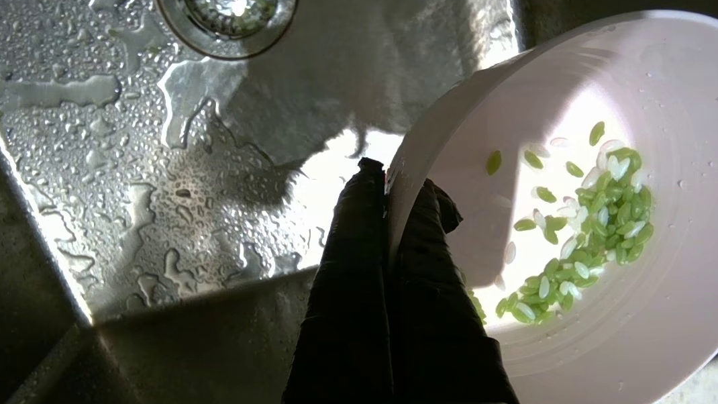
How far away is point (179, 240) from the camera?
17.29 inches

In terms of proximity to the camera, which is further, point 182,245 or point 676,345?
point 182,245

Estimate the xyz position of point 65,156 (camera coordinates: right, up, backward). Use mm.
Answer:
(-274, 43, -396)

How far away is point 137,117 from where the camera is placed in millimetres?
395

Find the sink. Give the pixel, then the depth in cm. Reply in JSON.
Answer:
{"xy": [130, 189], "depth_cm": 41.5}

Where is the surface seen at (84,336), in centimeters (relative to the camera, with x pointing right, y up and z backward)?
(-28.9, -14.2, -44.1)

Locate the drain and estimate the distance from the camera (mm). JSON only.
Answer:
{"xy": [225, 5], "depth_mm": 377}

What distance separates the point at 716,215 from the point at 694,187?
12mm

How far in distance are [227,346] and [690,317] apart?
0.364 m

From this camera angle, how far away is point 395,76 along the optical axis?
16.34 inches

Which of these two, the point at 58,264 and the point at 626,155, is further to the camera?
the point at 58,264

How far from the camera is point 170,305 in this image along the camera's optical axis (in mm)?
458

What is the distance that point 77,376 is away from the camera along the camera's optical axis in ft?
1.324

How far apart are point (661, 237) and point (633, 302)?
0.027 metres

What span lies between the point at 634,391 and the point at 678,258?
0.052 m

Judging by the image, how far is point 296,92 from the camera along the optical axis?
16.10 inches

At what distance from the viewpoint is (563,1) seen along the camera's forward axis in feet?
1.064

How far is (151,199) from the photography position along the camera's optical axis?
422 mm
